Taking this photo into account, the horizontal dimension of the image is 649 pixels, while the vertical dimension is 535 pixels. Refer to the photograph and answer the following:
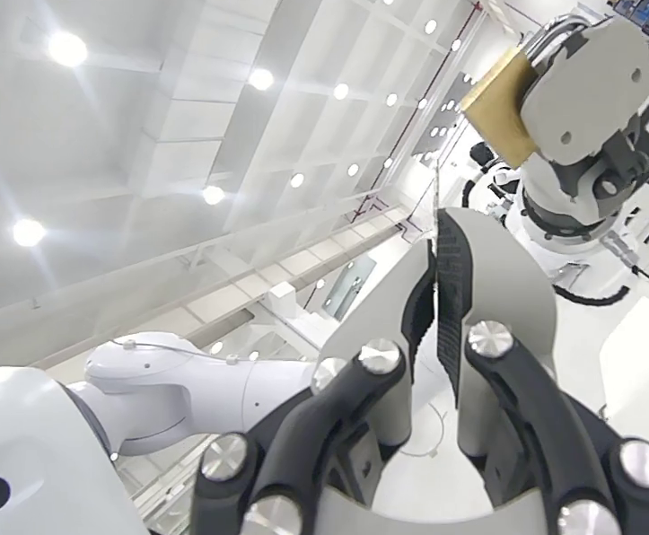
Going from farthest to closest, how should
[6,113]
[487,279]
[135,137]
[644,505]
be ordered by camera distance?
[135,137], [6,113], [487,279], [644,505]

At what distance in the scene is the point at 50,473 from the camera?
1.243ft

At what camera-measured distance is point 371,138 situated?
249.94 inches

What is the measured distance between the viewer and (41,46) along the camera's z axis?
118.41 inches

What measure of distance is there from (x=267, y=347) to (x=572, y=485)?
6.07 m

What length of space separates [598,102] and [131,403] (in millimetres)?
529

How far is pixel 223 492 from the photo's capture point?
79 millimetres

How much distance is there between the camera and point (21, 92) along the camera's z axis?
126.51 inches

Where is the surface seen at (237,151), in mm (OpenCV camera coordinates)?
(-900, -1266, 4785)

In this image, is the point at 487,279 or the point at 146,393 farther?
the point at 146,393

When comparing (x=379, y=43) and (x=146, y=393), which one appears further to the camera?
(x=379, y=43)

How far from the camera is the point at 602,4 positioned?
4309 millimetres

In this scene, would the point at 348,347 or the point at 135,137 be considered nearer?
the point at 348,347

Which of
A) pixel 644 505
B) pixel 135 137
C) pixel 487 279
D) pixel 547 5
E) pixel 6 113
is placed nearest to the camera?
pixel 644 505

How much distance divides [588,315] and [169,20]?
3.85m

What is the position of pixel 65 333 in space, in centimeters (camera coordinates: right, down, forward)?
(-256.6, 64.6, 485.4)

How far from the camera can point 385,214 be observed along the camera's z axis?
23.387 ft

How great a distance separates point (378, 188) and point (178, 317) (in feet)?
11.78

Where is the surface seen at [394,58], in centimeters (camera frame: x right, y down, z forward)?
(93.6, -282.6, 552.3)

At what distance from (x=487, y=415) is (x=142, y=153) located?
14.501 feet

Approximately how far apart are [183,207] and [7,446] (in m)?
4.73

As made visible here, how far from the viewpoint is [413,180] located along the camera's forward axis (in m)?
6.87

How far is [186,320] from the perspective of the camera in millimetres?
5407
